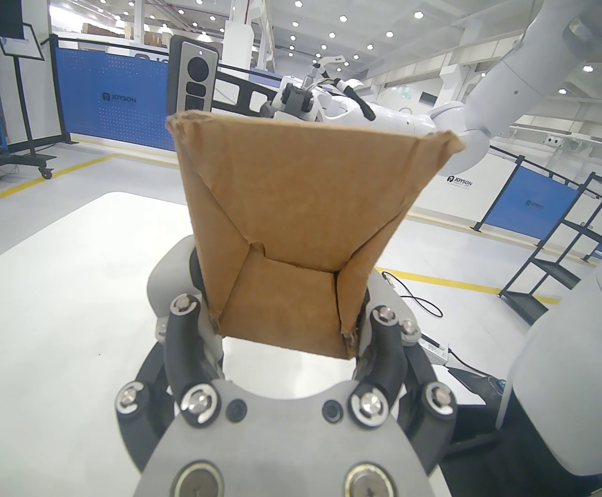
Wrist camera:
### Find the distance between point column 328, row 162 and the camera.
6.8 centimetres

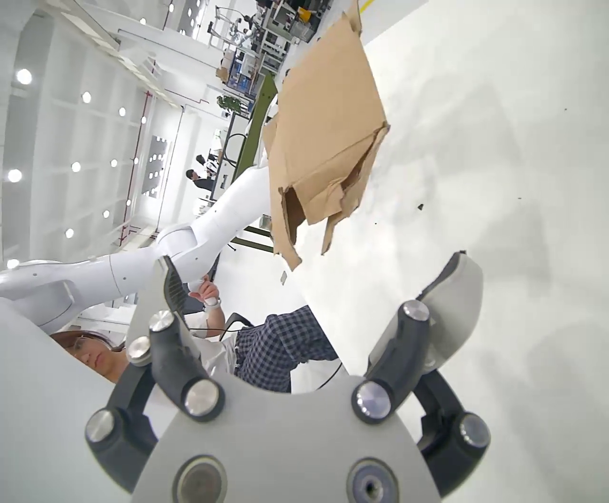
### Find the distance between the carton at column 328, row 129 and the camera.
15.1 centimetres

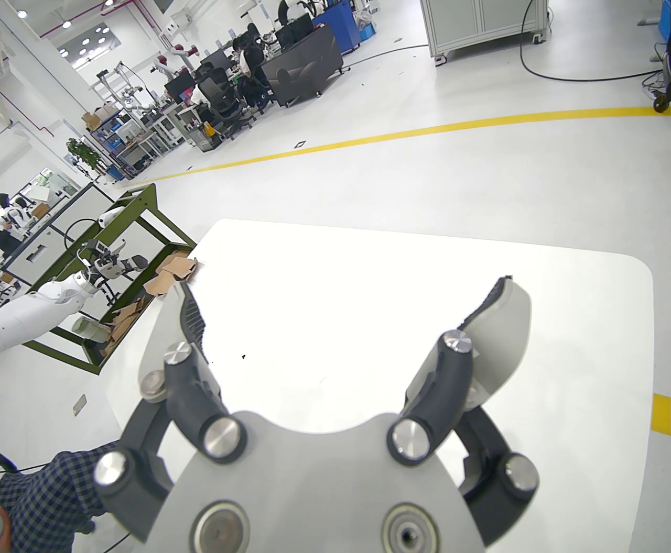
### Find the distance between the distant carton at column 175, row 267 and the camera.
76.1 centimetres

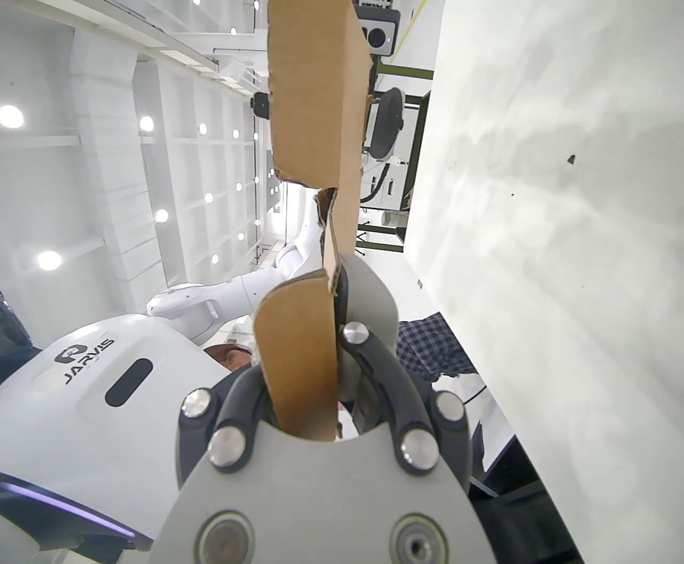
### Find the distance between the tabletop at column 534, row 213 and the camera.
25.2 centimetres

